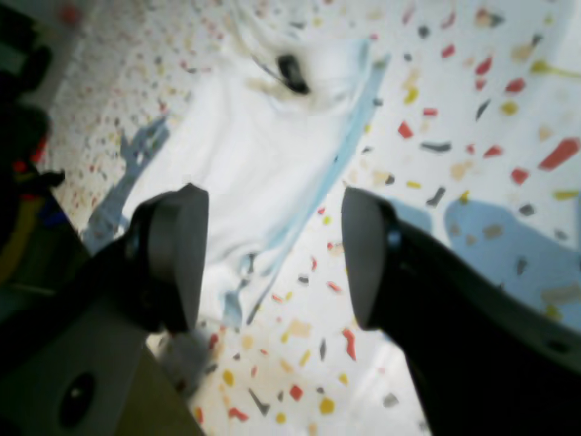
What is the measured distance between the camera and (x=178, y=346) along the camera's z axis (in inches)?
11.97

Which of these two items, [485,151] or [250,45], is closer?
[485,151]

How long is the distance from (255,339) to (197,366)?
6.4 centimetres

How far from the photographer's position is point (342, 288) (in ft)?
0.800

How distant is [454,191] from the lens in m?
0.217

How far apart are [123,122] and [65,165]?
0.133 metres

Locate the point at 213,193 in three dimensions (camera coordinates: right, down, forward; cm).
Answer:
(-7.6, -2.4, 32.2)

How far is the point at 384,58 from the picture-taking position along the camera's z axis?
26.2 cm

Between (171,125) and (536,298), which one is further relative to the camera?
(171,125)

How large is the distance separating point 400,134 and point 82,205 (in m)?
0.409

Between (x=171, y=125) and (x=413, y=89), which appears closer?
(x=413, y=89)

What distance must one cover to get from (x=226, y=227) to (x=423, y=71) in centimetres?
20.1

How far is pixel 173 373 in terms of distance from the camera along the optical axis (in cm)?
29.9

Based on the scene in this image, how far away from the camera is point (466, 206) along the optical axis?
0.211 metres

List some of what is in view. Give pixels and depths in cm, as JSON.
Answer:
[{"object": "T-shirt", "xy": [256, 151], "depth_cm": 30.8}]

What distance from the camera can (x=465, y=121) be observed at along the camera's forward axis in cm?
22.2

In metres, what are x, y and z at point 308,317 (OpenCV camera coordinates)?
(0.014, 0.076, 0.256)

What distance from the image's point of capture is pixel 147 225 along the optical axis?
8.0 cm
